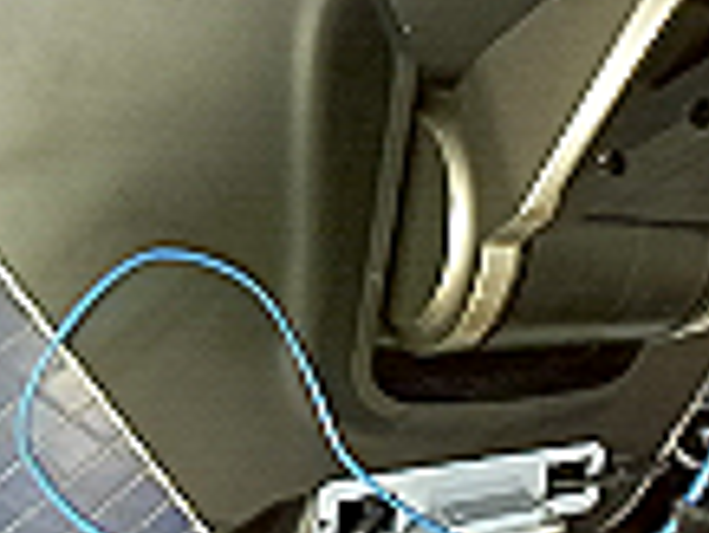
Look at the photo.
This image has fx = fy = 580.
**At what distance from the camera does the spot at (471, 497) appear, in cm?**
36.3 cm

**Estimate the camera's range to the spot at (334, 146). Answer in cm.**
28.1 cm

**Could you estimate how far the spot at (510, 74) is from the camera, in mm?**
226 mm

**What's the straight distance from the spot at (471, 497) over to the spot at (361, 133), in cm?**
23.8 cm

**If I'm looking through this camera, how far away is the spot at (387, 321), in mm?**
291 mm

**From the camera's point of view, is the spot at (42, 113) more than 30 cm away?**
no

